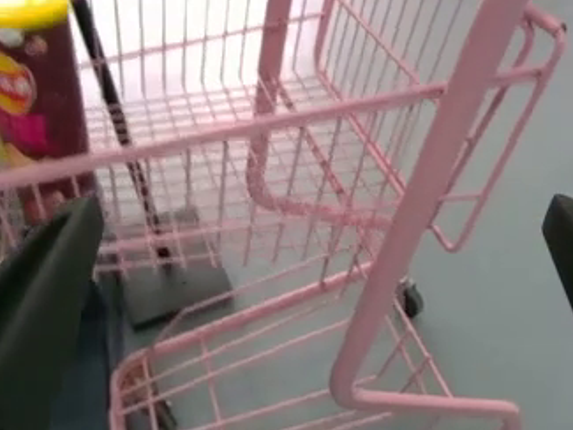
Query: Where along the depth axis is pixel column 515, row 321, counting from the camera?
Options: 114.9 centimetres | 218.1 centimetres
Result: 114.9 centimetres
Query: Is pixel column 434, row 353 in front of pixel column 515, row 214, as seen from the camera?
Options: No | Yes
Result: Yes
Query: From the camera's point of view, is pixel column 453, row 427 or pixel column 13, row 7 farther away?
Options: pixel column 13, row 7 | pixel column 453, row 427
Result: pixel column 453, row 427
